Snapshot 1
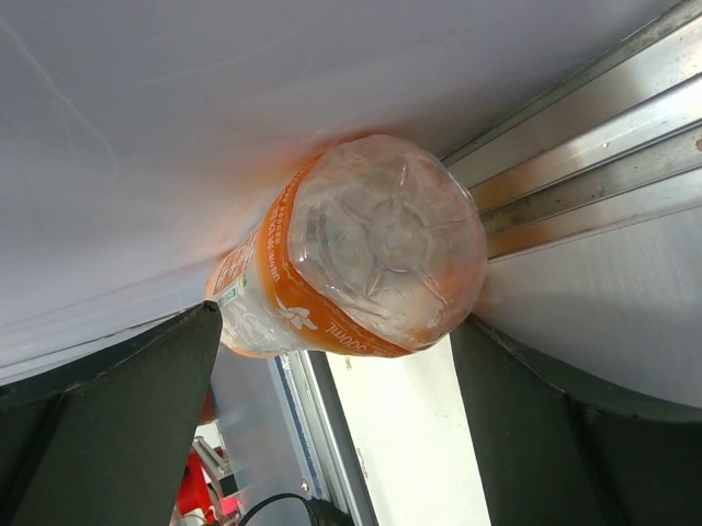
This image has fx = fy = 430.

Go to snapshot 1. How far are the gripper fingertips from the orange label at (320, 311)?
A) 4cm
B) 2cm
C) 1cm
A
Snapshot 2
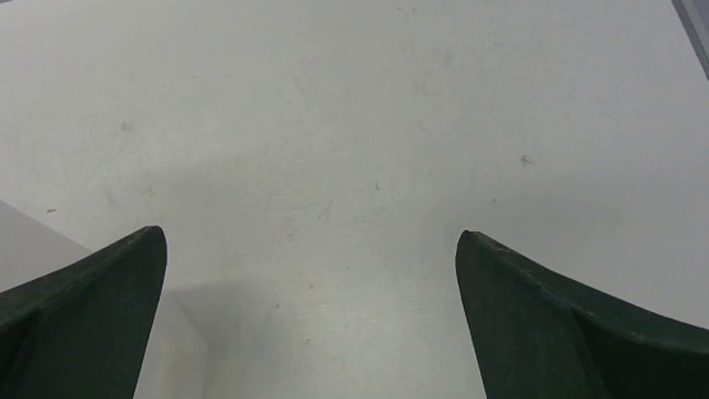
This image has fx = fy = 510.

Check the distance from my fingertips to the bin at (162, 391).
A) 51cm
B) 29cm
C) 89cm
B
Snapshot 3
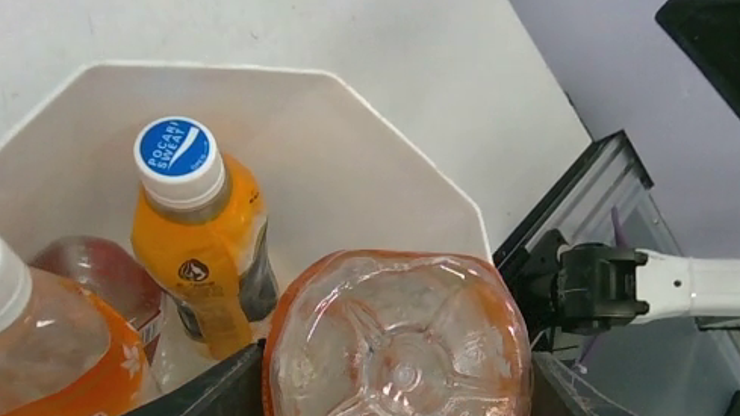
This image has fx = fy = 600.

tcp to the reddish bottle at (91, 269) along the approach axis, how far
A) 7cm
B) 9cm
B
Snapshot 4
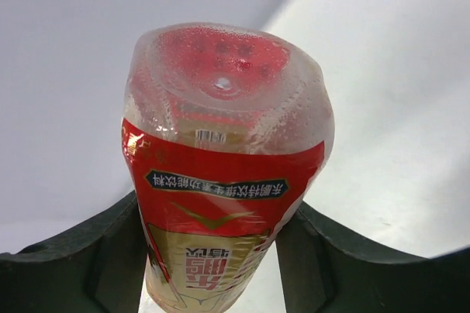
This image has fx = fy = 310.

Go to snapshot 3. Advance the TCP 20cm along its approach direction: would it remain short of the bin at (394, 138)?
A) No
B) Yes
A
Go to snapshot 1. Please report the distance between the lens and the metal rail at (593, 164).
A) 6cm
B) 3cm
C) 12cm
C
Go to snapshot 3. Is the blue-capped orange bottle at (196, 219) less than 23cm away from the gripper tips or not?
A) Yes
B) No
A
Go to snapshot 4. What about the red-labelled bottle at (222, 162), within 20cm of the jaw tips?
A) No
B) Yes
B
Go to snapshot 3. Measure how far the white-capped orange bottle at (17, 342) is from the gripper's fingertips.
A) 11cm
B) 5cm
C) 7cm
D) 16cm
A
